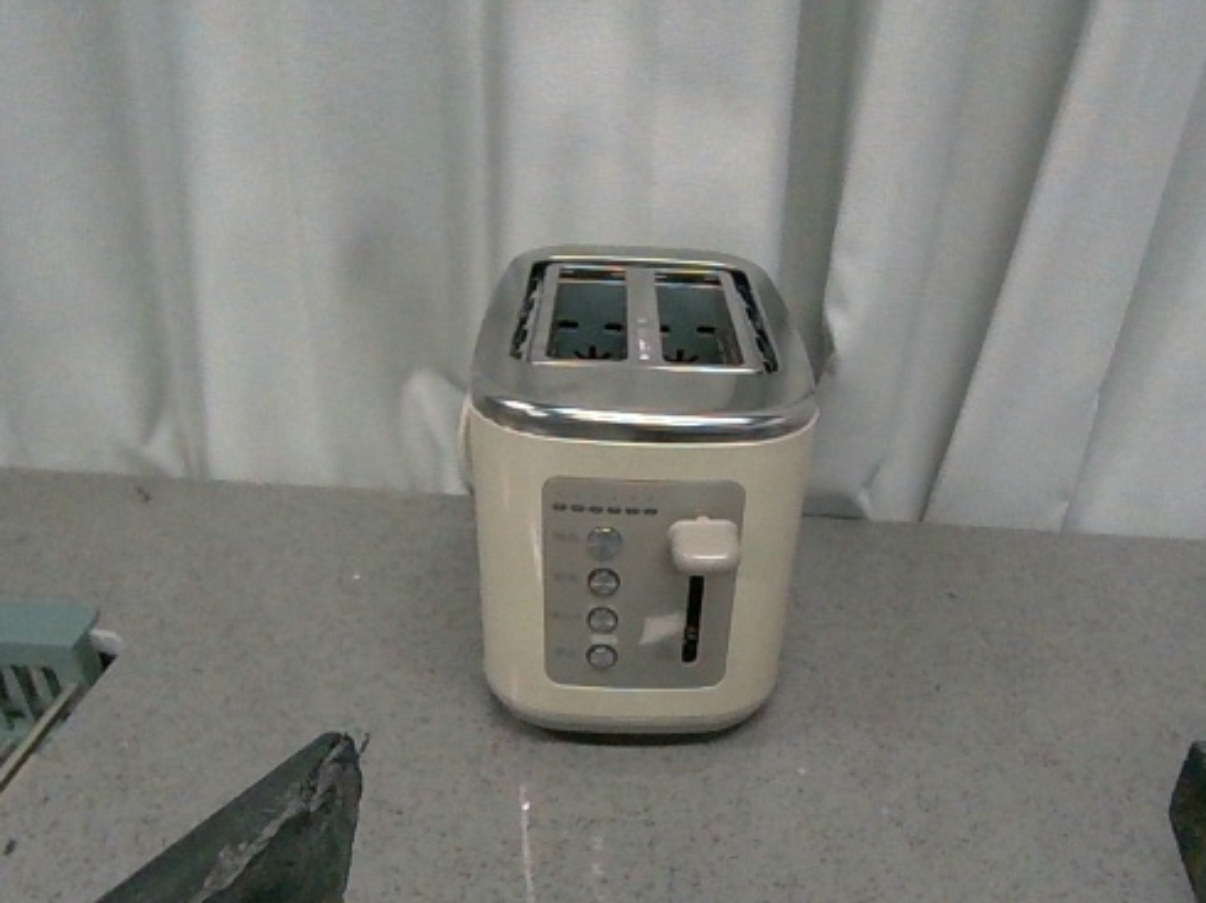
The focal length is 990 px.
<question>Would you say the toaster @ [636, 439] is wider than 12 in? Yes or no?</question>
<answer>No</answer>
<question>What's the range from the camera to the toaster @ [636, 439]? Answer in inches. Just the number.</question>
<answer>15.4</answer>
